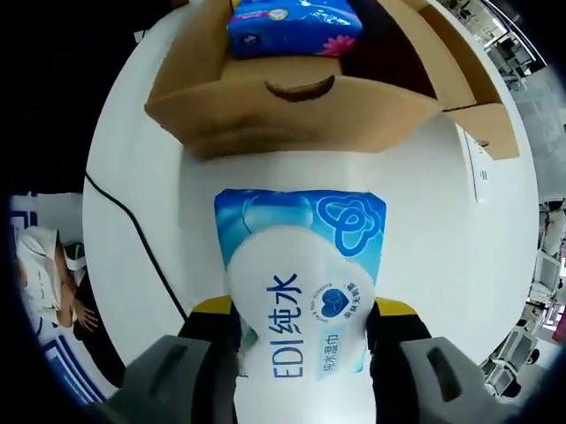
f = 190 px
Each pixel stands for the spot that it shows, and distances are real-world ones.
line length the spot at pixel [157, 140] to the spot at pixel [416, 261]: 29.9 centimeters
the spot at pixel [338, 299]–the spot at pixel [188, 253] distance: 13.7 centimeters
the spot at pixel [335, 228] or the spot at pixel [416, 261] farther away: The spot at pixel [416, 261]
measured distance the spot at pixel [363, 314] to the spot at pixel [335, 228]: 4.6 centimeters
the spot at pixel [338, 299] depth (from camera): 7.5 centimeters
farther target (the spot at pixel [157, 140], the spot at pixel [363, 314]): The spot at pixel [157, 140]
